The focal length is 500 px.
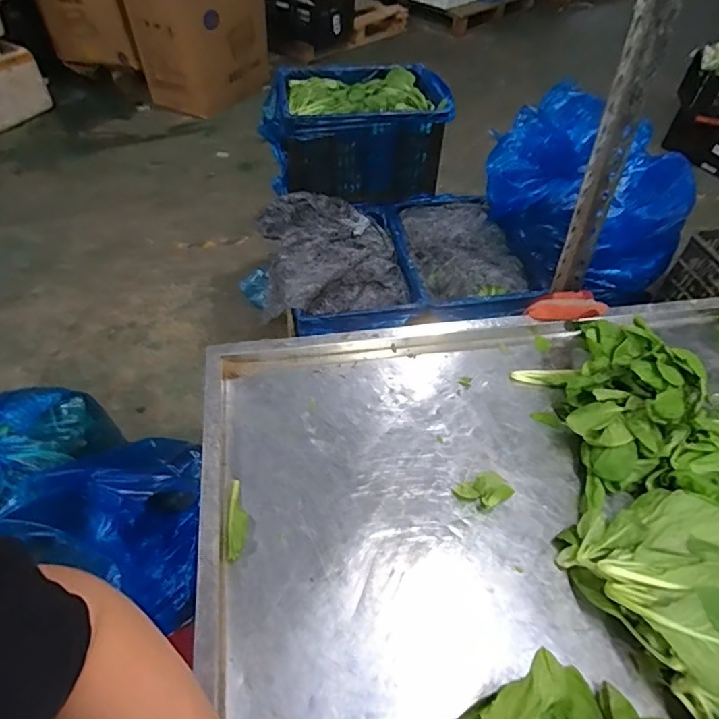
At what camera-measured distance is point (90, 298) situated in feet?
6.18

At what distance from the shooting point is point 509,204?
1.34 m

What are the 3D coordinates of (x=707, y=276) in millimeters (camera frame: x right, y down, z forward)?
(892, -212, 1273)

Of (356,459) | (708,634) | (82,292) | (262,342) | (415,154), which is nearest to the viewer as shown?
(708,634)

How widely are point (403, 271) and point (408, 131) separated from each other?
1.380 feet

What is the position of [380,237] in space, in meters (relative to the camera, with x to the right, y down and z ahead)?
(0.063, -0.365, 1.480)

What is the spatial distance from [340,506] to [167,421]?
1.15 metres

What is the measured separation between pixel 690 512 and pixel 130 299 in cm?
181.8

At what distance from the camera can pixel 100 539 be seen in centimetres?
103.7

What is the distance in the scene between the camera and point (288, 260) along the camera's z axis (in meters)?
1.37

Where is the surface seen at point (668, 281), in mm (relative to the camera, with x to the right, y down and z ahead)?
(832, -209, 1336)

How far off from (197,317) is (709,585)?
65.99 inches

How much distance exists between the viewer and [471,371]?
2.125 ft

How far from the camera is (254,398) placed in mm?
603

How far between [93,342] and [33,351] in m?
0.20

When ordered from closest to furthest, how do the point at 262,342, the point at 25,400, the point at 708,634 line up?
1. the point at 708,634
2. the point at 262,342
3. the point at 25,400

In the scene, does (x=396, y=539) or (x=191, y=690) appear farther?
(x=396, y=539)

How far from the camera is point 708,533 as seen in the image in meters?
0.46

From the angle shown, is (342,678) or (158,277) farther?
(158,277)

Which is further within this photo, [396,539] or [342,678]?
[396,539]

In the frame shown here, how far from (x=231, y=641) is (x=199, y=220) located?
199.6 cm

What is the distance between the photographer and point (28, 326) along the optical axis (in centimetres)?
171.1

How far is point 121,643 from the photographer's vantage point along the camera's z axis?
0.989 ft
